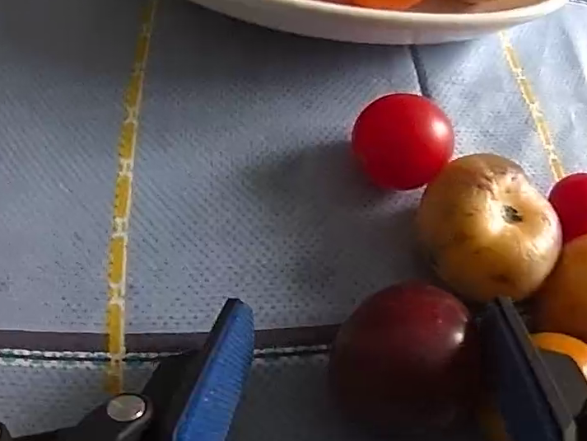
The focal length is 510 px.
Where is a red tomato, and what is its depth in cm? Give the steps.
Position in the image: (402, 138)
Opposite edges: (351, 141), (453, 141)
Size in the image = 453 - 351 = 102 px
Real size ≈ 3.1 cm
Depth = focal length × real size / size in the image = 510 × 3.1 / 102 = 15.5 cm
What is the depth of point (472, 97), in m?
0.199
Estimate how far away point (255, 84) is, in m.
0.177
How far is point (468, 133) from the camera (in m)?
0.188
